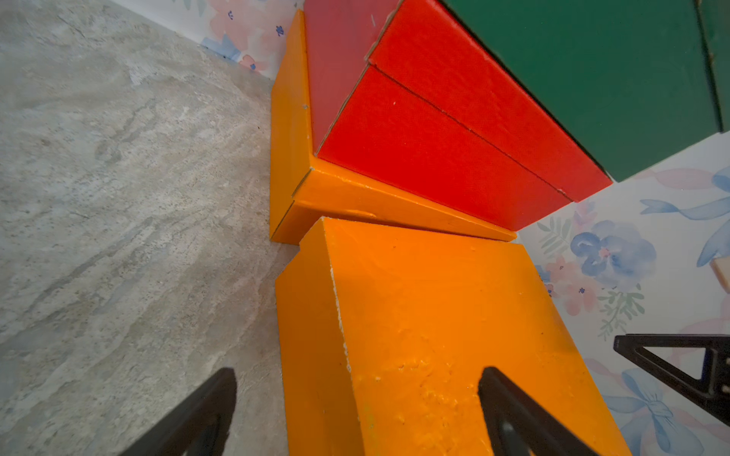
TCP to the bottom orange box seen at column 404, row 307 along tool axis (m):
0.081
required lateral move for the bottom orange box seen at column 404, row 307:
right
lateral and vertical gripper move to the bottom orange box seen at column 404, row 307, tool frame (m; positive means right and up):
0.032, -0.042
